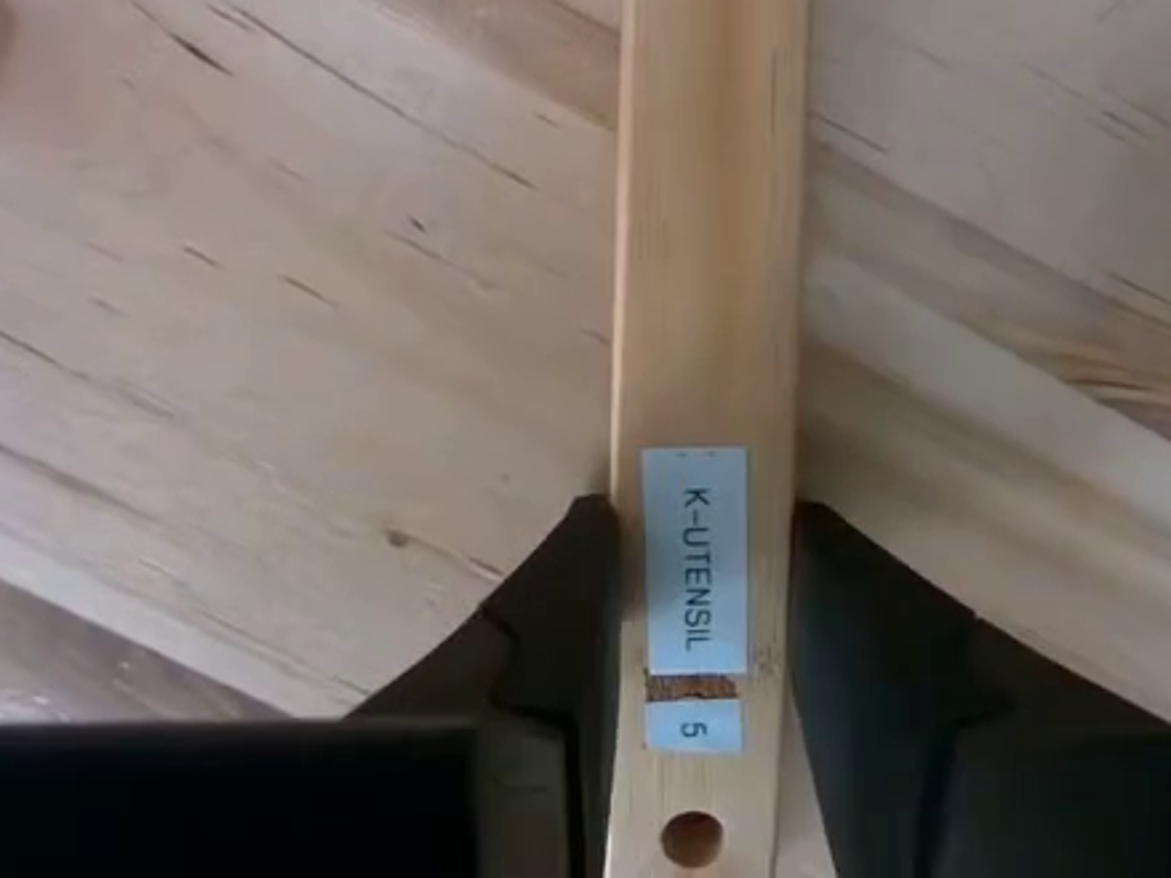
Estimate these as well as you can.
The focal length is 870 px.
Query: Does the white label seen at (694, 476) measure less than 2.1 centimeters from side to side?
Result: yes
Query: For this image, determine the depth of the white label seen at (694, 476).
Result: 9.1 centimeters
